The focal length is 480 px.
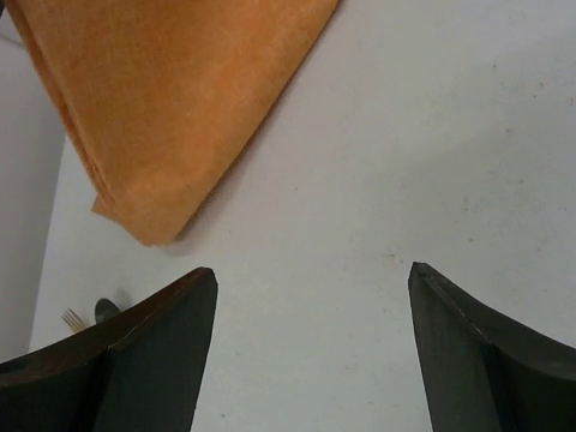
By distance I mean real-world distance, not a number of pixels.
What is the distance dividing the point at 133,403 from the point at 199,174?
1.096 ft

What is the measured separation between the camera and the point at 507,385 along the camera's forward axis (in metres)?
0.067

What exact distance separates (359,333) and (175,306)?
198mm

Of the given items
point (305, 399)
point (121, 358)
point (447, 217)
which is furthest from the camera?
point (305, 399)

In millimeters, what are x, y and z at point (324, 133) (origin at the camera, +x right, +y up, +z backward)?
(27, 60, -347)

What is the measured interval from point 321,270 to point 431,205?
92 mm

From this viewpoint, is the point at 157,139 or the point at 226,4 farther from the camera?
the point at 157,139

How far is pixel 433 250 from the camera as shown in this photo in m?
0.265

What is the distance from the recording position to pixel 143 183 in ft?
1.380

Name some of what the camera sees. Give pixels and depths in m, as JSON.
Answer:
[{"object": "cloth", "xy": [172, 55], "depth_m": 0.379}]

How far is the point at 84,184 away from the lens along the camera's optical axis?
26.60 inches

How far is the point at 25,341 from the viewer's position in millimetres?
774

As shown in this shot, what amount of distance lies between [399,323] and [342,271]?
0.179 ft

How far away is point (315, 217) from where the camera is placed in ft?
1.108

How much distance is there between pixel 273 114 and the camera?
1.298 ft

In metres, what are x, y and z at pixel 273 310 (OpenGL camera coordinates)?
(-0.010, -0.069, -0.351)

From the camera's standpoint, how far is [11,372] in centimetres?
7.5

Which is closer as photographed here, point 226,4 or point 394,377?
point 394,377
